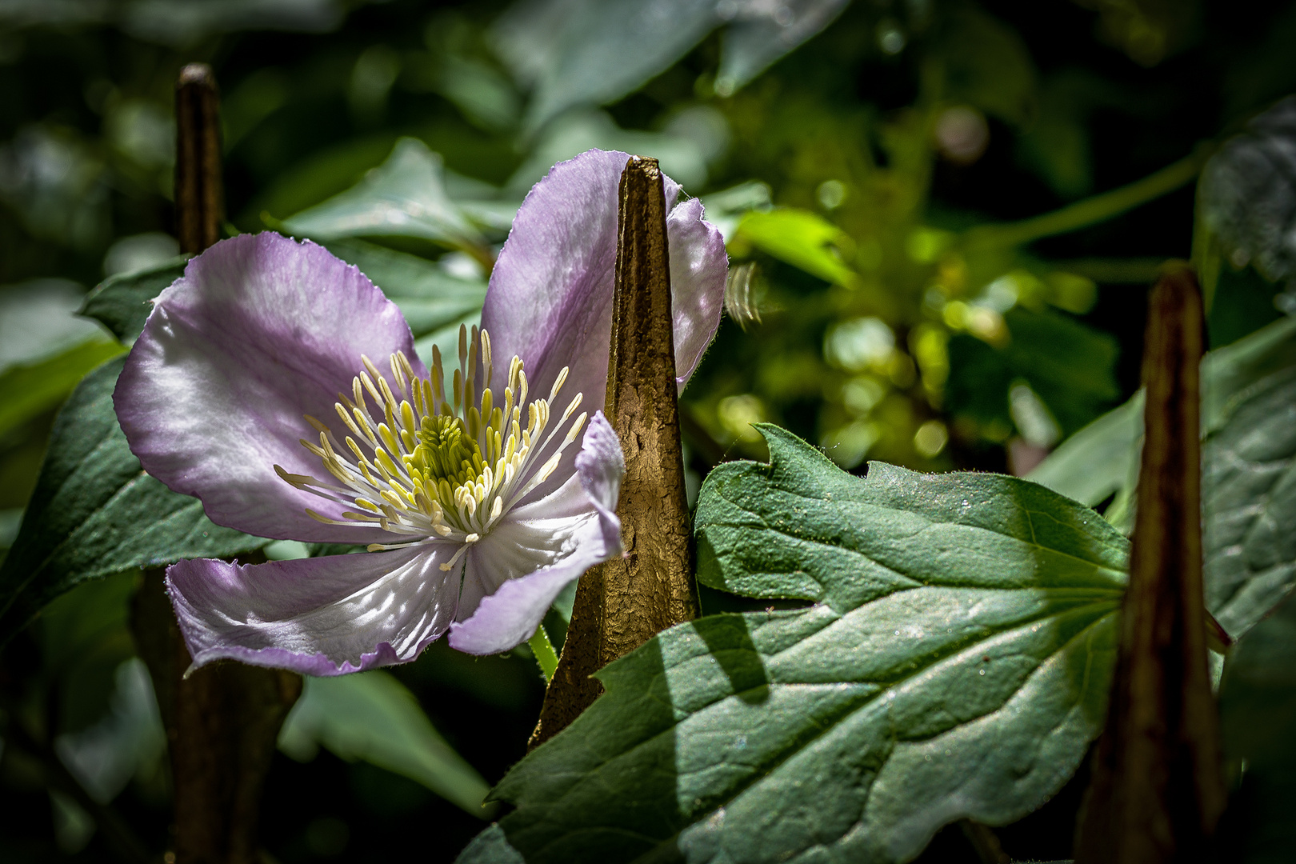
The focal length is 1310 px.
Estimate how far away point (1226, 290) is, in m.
0.188
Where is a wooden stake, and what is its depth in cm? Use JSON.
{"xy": [650, 468], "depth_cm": 11.6}
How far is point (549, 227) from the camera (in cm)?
13.0
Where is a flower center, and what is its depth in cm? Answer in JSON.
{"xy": [436, 449], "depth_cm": 13.9}
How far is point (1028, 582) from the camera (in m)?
0.118
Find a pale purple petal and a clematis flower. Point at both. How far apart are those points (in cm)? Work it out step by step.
Pale purple petal: pixel (581, 282), depth ≈ 13.2 cm
Clematis flower: pixel (394, 435), depth ≈ 14.1 cm
Gap across the image ≈ 2.6 cm
Depth gap = 14.1 - 13.2 = 0.9 cm
Straight-line distance = √(gap across the image² + depth gap²) = √(2.6² + 0.9²) = 2.8 cm
